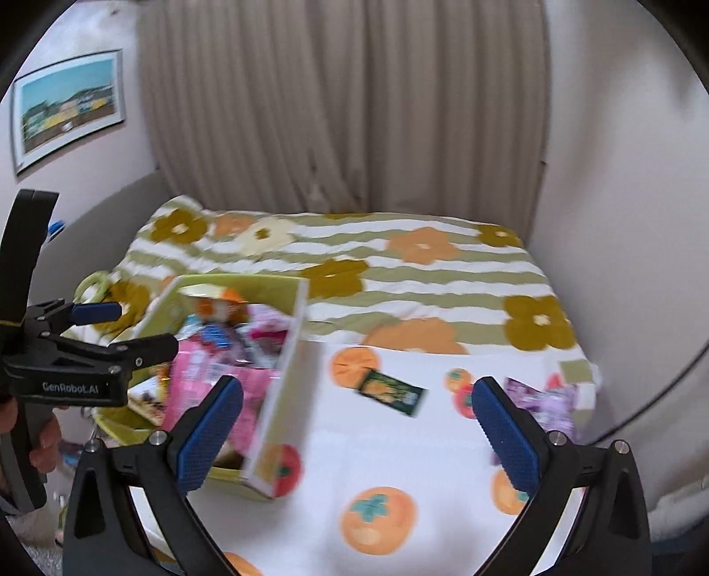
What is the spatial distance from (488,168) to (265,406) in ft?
4.488

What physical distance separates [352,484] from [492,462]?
0.596 ft

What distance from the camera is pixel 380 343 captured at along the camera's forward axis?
66.5 centimetres

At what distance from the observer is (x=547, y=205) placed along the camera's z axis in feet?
3.162

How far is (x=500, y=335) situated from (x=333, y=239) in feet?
2.338

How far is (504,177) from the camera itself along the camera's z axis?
1088mm

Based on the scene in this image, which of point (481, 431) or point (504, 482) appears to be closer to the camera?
point (504, 482)

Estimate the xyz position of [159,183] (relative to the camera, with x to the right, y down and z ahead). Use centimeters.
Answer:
(-111.1, -67.7, 114.6)

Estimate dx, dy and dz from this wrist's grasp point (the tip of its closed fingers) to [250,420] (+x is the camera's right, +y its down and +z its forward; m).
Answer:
(-0.106, 0.082, 0.113)

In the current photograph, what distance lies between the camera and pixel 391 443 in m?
0.312

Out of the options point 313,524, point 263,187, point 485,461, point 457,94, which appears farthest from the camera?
point 263,187

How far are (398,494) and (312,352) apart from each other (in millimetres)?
254

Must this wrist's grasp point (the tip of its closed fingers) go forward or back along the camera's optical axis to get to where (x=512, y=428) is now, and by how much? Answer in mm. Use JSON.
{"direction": "back", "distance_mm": 56}

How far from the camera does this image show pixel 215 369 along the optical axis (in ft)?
0.802

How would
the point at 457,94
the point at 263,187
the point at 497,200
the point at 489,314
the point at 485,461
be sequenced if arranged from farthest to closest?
the point at 263,187
the point at 497,200
the point at 457,94
the point at 489,314
the point at 485,461

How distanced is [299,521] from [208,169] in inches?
62.47

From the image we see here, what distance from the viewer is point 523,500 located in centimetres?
22.4

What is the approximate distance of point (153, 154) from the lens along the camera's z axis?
106.1 cm

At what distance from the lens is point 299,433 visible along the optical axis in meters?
0.325

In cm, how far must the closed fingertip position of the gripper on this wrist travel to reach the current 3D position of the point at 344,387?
26.4

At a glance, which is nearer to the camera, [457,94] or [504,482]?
[504,482]

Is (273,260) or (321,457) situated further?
(273,260)

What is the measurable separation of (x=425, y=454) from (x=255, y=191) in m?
1.474

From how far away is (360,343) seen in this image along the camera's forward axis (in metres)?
0.662

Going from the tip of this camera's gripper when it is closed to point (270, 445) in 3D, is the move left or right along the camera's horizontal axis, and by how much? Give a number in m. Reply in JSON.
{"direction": "left", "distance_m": 0.089}

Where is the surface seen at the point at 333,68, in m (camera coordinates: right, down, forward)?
(-0.097, -1.033, 0.871)

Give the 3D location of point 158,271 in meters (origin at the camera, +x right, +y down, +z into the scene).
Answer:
(-0.759, -0.119, 0.850)
